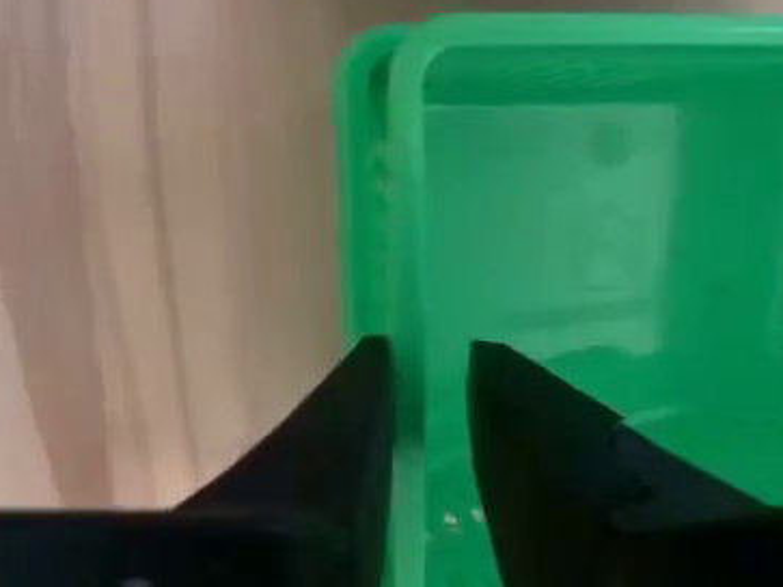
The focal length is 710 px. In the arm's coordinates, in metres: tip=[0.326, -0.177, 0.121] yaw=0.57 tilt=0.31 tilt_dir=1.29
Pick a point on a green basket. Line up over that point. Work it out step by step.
Green basket: pixel (723, 206)
Spot straight below the gripper: (314, 236)
Gap right in the picture ≈ 0.120 m
Gap up in the picture ≈ 0.012 m
Picture right, in the arm's axes = (cos(yaw), sin(yaw)) = (cos(0.57), sin(0.57)) = (0.842, 0.540)
Picture up, in the arm's axes = (-sin(yaw), cos(yaw)) = (-0.540, 0.842)
Move = gap right * picture right + gap up * picture up = 0.120 * (0.842, 0.540) + 0.012 * (-0.540, 0.842) = (0.095, 0.075) m
New position = tip + move = (0.326, -0.177) + (0.095, 0.075) = (0.421, -0.102) m
Length of the move = sqrt(0.095^2 + 0.075^2) = 0.121 m
Lined up before moving (within 0.02 m)? 0.121 >= 0.02, so no
